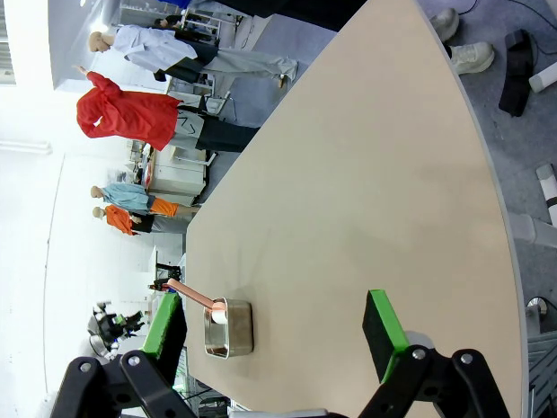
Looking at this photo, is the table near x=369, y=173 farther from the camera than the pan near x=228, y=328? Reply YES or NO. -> NO
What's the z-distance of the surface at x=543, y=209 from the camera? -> 0.759 m
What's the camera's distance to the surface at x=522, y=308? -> 0.192 m
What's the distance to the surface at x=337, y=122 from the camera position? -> 0.442 m
